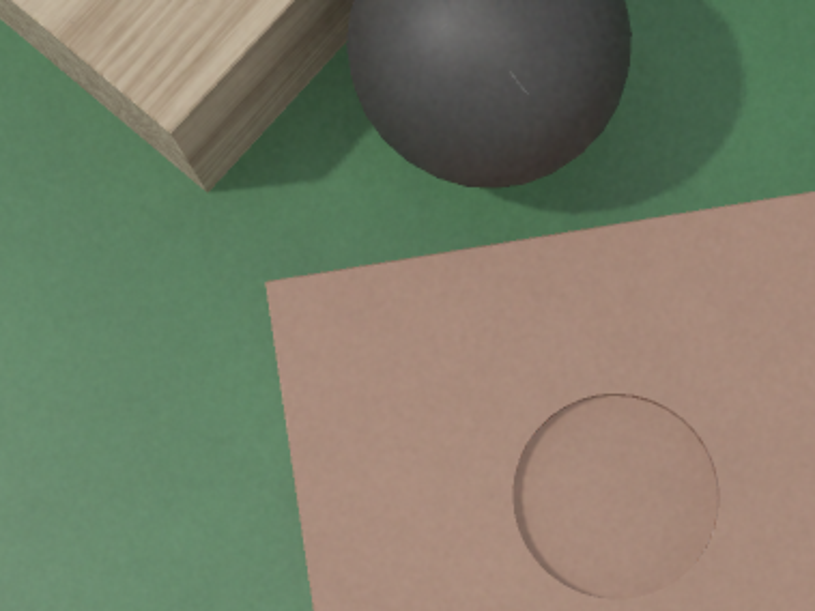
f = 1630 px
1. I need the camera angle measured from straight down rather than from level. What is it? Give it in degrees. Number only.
14
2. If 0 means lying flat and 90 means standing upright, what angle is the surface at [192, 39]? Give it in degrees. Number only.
0
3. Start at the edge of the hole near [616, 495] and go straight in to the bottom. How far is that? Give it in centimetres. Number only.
0.4
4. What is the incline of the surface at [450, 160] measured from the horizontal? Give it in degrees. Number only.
77
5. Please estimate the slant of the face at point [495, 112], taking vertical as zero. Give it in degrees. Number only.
40
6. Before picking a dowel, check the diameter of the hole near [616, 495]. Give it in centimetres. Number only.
5.0
